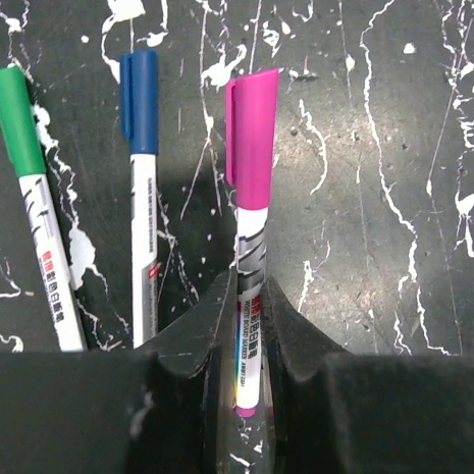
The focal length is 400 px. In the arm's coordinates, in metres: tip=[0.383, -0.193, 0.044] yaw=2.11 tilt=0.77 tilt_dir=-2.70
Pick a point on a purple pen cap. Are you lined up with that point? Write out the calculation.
Purple pen cap: at (251, 101)
Where the gripper would land if lowered vertically: (248, 282)
Gap right in the image ≈ -0.002 m
Gap up in the image ≈ 0.059 m
Image right, in the arm's axes = (cos(yaw), sin(yaw)) = (cos(2.11), sin(2.11)) = (-0.513, 0.858)
Image up, in the arm's axes = (-sin(yaw), cos(yaw)) = (-0.858, -0.513)
Move = gap right * image right + gap up * image up = -0.002 * (-0.513, 0.858) + 0.059 * (-0.858, -0.513) = (-0.050, -0.032) m
New position = tip + move = (0.383, -0.193) + (-0.050, -0.032) = (0.333, -0.225) m
Distance to move = sqrt((-0.050)^2 + (-0.032)^2) = 0.059 m
Lined up (within 0.02 m)? 0.059 >= 0.02, so no
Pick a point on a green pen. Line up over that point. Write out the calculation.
Green pen: at (10, 96)
Where the gripper would land if lowered vertically: (248, 282)
Gap right in the image ≈ -0.091 m
Gap up in the image ≈ 0.071 m
Image right, in the arm's axes = (cos(yaw), sin(yaw)) = (cos(2.11), sin(2.11)) = (-0.513, 0.858)
Image up, in the arm's axes = (-sin(yaw), cos(yaw)) = (-0.858, -0.513)
Move = gap right * image right + gap up * image up = -0.091 * (-0.513, 0.858) + 0.071 * (-0.858, -0.513) = (-0.014, -0.115) m
New position = tip + move = (0.383, -0.193) + (-0.014, -0.115) = (0.369, -0.308) m
Distance to move = sqrt((-0.014)^2 + (-0.115)^2) = 0.116 m
Already lined up (within 0.02 m)? 0.116 >= 0.02, so no
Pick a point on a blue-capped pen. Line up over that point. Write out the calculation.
Blue-capped pen: at (137, 65)
Where the gripper would land if lowered vertically: (248, 282)
Gap right in the image ≈ -0.043 m
Gap up in the image ≈ 0.083 m
Image right, in the arm's axes = (cos(yaw), sin(yaw)) = (cos(2.11), sin(2.11)) = (-0.513, 0.858)
Image up, in the arm's axes = (-sin(yaw), cos(yaw)) = (-0.858, -0.513)
Move = gap right * image right + gap up * image up = -0.043 * (-0.513, 0.858) + 0.083 * (-0.858, -0.513) = (-0.049, -0.079) m
New position = tip + move = (0.383, -0.193) + (-0.049, -0.079) = (0.334, -0.272) m
Distance to move = sqrt((-0.049)^2 + (-0.079)^2) = 0.093 m
Already lined up (within 0.02 m)? 0.093 >= 0.02, so no
